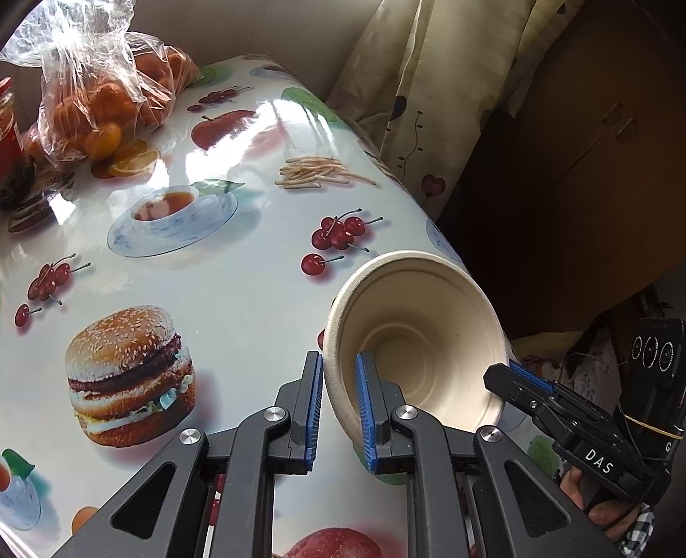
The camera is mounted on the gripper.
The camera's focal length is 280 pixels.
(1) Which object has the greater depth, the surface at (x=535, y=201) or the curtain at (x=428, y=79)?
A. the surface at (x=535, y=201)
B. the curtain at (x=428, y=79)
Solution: A.
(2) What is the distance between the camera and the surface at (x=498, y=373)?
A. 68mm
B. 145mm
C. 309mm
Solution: B.
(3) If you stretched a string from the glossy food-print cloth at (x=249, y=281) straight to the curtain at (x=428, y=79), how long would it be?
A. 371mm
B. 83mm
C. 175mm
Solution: A.
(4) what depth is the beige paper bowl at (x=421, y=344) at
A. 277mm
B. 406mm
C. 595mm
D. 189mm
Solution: D.
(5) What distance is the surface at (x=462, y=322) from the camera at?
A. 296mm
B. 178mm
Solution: B.
